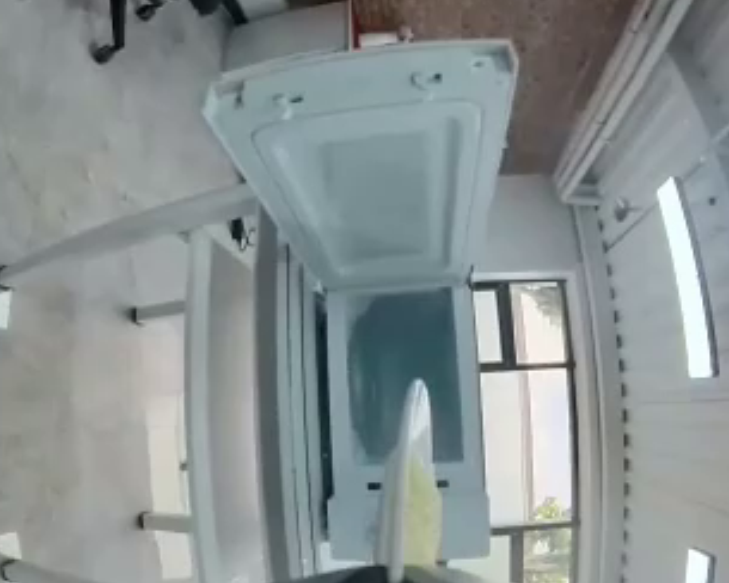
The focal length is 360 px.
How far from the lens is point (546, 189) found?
350.2cm

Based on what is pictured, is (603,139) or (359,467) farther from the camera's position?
(603,139)

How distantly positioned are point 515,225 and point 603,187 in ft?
3.014

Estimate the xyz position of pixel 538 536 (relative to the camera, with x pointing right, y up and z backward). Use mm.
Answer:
(1647, -2201, -2590)

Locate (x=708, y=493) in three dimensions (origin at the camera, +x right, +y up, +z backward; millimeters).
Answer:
(2150, -1094, -1428)

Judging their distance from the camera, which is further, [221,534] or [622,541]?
[622,541]

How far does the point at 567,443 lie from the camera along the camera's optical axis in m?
2.864

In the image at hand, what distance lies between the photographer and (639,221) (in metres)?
2.510

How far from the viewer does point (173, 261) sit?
4.280 feet

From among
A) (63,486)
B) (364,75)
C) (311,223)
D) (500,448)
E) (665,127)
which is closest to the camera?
(364,75)

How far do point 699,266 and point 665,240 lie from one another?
2.844 feet

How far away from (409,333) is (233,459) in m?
0.362

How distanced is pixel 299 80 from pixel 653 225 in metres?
3.036

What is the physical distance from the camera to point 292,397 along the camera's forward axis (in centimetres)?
42.1

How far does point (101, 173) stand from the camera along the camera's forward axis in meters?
0.979

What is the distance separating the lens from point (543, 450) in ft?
9.434

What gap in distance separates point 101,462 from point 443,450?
93.7 cm

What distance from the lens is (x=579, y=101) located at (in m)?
2.621

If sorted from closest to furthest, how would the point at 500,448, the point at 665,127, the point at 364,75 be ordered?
the point at 364,75, the point at 665,127, the point at 500,448

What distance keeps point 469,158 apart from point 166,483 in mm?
1255

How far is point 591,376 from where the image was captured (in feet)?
9.423

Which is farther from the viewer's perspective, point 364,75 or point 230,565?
point 230,565

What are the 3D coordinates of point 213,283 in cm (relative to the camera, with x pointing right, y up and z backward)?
(-25.0, 2.1, -59.3)
